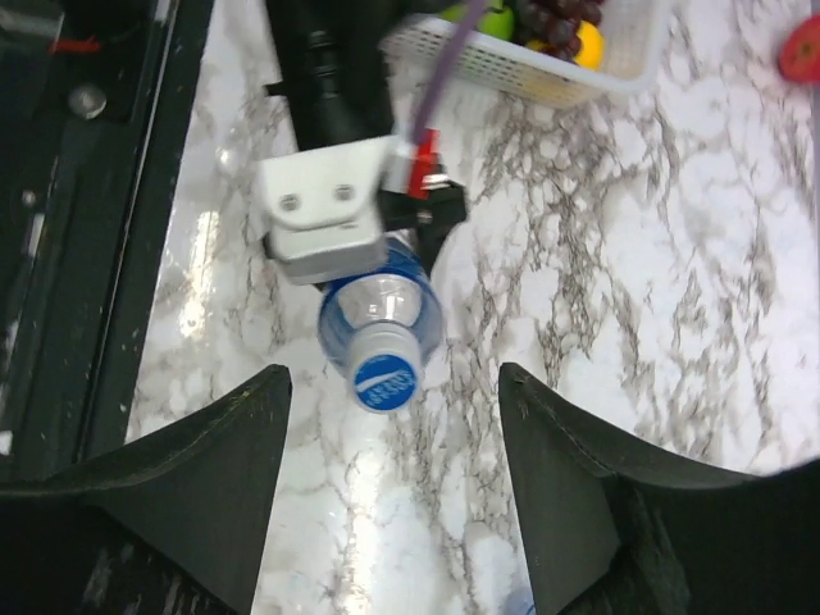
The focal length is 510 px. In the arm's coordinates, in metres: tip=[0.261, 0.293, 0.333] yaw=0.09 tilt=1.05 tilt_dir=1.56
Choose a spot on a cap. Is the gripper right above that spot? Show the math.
Cap: at (386, 352)
Where the gripper would land: (378, 381)
Error right in the image ≈ 0.002 m
Error up in the image ≈ 0.011 m
Image right, in the arm's axes = (cos(yaw), sin(yaw)) = (cos(0.09), sin(0.09)) = (0.996, 0.090)
Image up, in the arm's axes = (-sin(yaw), cos(yaw)) = (-0.090, 0.996)
Move = error right × image right + error up × image up = 0.002 × (0.996, 0.090) + 0.011 × (-0.090, 0.996) = (0.001, 0.011) m
New position = tip + move = (0.261, 0.293) + (0.001, 0.011) = (0.262, 0.304) m
Distance to move = √(0.001² + 0.011²) = 0.011 m
Lined up (within 0.02 m)? 0.011 < 0.02, so yes
